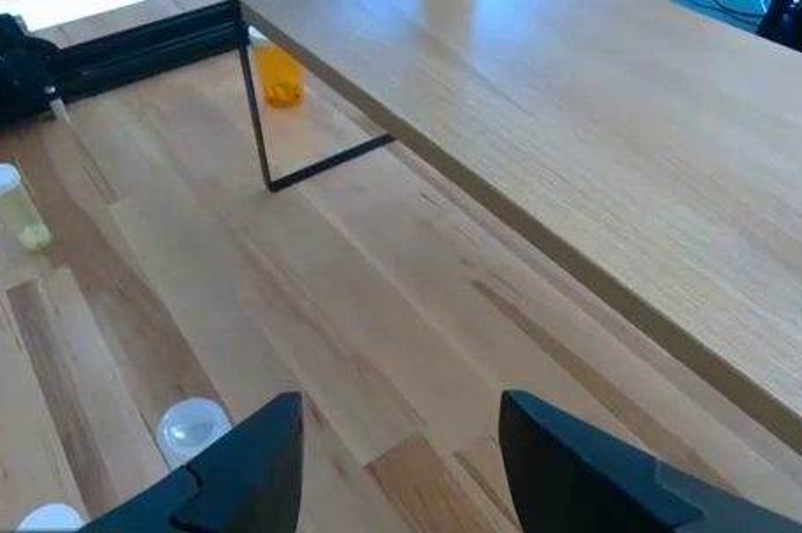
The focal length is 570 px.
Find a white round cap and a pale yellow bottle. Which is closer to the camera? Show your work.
White round cap: at (195, 423), depth ≈ 25.5 cm
Pale yellow bottle: at (0, 186), depth ≈ 36.9 cm
Depths: 25.5 < 36.9
Closer to the camera: white round cap
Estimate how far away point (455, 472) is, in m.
0.30
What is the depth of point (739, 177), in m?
0.22
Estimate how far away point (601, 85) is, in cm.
26.4
